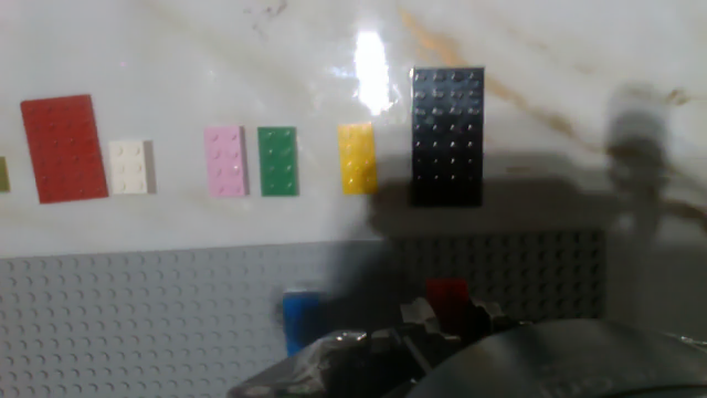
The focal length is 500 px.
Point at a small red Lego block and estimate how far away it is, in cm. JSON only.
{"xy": [60, 122], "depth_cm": 22.8}
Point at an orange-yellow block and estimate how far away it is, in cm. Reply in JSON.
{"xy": [357, 148], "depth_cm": 22.4}
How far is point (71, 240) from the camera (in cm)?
23.8
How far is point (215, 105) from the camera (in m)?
0.23
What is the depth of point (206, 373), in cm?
24.3
